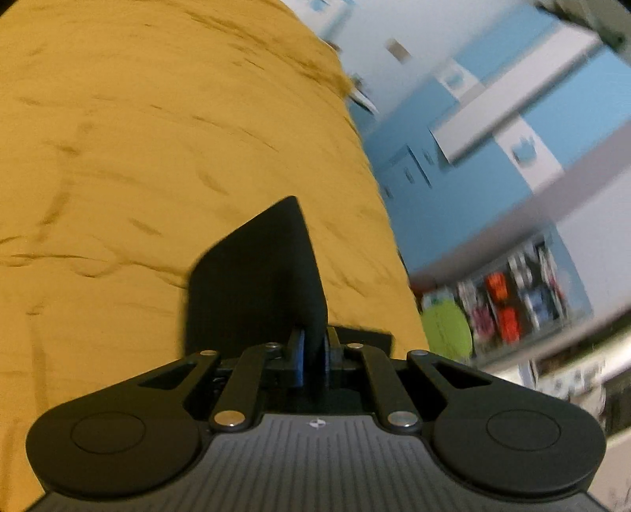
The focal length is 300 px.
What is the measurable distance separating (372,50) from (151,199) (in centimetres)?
173.5

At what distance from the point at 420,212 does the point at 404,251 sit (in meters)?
0.24

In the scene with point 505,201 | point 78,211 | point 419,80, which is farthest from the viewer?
point 419,80

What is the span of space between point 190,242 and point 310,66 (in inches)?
38.01

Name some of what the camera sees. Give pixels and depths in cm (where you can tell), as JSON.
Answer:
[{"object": "pants", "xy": [256, 276]}, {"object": "cover", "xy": [158, 138], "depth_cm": 34.9}]

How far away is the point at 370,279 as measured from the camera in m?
0.49

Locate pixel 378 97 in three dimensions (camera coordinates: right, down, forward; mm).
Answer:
(407, -1123, 1718)

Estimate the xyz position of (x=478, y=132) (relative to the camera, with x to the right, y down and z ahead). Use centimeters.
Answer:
(84.4, -68.6, 125.4)

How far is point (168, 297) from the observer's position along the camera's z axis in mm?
265

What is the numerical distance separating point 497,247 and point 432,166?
58.6 cm

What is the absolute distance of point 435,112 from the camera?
1536 millimetres

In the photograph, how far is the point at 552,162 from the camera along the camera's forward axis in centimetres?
93.3

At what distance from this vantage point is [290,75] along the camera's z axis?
81.6cm

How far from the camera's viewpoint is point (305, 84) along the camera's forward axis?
85.3 cm

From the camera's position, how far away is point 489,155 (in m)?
1.21

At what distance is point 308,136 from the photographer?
63.1 centimetres

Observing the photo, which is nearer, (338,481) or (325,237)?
(338,481)

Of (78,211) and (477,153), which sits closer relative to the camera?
(78,211)
